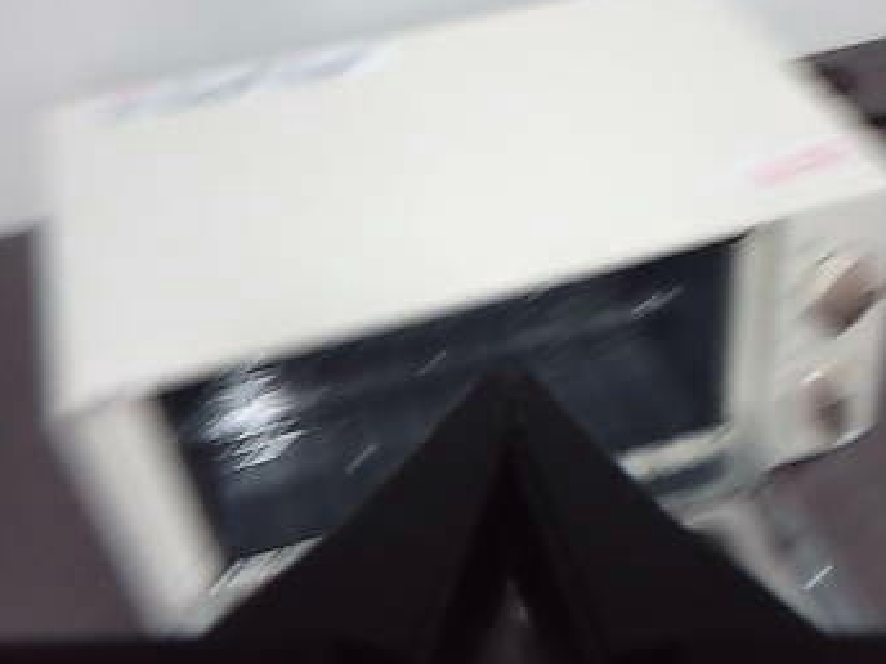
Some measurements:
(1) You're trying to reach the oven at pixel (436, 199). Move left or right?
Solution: left
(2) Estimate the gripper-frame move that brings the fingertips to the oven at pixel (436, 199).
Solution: left 0.032 metres, down 0.118 metres, forward 0.371 metres
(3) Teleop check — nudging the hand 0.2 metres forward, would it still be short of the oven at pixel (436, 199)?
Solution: yes
